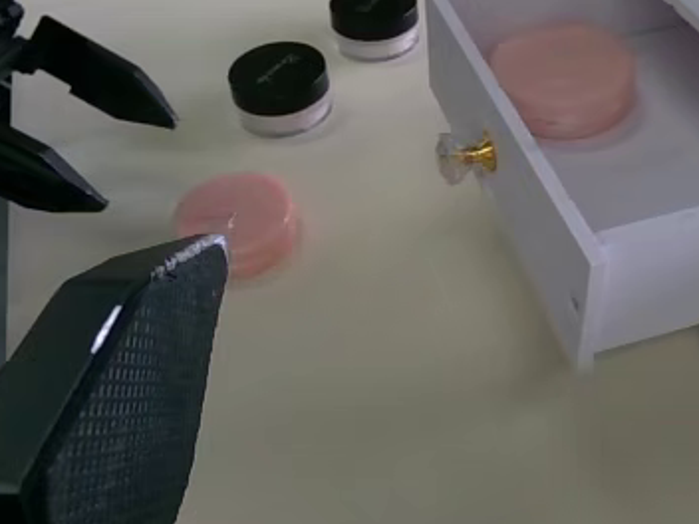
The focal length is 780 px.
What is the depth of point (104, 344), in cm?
6.6
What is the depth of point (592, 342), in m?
0.22
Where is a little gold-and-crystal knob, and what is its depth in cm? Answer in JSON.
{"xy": [455, 161], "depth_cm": 26.1}
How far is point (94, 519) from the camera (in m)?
0.06
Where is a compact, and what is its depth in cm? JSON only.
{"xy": [280, 84], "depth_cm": 40.9}
